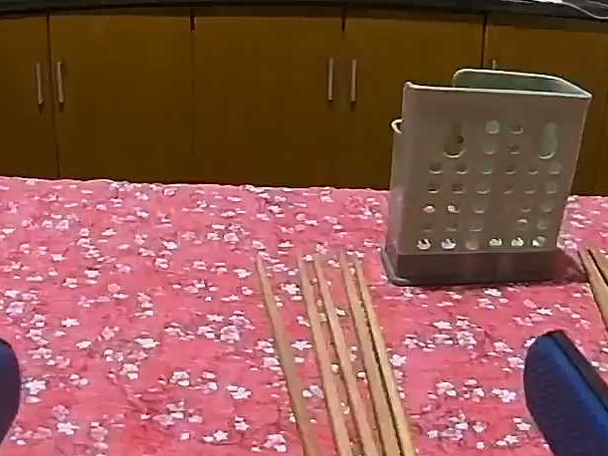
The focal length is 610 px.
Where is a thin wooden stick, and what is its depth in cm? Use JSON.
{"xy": [279, 338], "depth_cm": 35.3}
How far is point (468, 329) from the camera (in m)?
0.365
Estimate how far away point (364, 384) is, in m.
0.318
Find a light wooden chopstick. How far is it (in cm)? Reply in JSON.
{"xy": [395, 400], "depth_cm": 29.6}
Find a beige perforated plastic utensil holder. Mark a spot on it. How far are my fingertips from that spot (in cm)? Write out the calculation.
Where the fingertips would meet: pixel (273, 331), depth ~ 13.1 cm
Beige perforated plastic utensil holder: pixel (484, 148), depth ~ 38.5 cm
Forward = object depth - fingertip depth = 38.5 - 13.1 = 25.4 cm
Right of the fingertips ~ 13.8 cm
Down from the fingertips ~ -5.0 cm
Straight-line distance = sqrt(forward**2 + right**2 + down**2) = sqrt(25.4**2 + 13.8**2 + (-5.0)**2) = 29.3 cm
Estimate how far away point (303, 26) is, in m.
1.488
